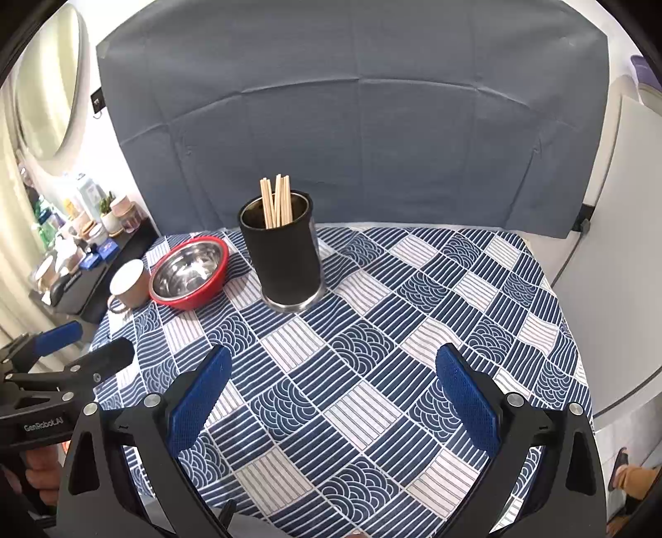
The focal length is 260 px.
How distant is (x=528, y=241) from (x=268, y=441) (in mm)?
666

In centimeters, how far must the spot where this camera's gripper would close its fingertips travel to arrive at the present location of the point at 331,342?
24.4

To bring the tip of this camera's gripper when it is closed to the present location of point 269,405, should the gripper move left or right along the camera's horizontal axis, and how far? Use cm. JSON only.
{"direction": "left", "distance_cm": 8.3}

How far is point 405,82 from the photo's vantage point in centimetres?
32.0

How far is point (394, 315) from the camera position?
390mm

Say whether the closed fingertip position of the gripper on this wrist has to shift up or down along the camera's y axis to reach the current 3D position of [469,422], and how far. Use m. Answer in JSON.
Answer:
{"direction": "down", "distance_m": 0.019}

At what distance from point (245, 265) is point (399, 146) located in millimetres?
379

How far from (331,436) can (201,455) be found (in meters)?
0.183

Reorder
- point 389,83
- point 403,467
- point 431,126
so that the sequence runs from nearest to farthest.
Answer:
point 403,467, point 389,83, point 431,126

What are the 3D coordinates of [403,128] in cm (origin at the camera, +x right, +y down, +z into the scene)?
(13.0, -26.0, 38.6)

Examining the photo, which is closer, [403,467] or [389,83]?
[403,467]

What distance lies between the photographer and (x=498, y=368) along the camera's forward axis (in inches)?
11.73

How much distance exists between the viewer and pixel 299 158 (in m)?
0.450

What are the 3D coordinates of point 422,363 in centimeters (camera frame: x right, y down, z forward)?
(13.0, 12.4, 32.8)

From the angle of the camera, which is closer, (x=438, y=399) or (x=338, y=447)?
(x=338, y=447)

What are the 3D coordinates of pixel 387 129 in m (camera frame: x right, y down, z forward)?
(0.103, -0.259, 0.391)

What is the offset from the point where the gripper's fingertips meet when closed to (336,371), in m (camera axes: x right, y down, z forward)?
(0.008, 0.095, 0.205)

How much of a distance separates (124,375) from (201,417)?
43.1cm

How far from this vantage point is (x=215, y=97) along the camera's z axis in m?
0.355

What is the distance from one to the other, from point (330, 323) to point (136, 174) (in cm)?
61.4

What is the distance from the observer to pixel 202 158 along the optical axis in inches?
17.91

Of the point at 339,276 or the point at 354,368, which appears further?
the point at 339,276

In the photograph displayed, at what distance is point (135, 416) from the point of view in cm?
5.6

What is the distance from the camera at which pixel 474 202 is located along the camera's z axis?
1.552ft

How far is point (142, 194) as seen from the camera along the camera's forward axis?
528 mm

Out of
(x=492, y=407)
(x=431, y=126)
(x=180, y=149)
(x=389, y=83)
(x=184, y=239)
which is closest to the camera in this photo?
(x=492, y=407)

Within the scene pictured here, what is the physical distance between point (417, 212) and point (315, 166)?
23.6 cm
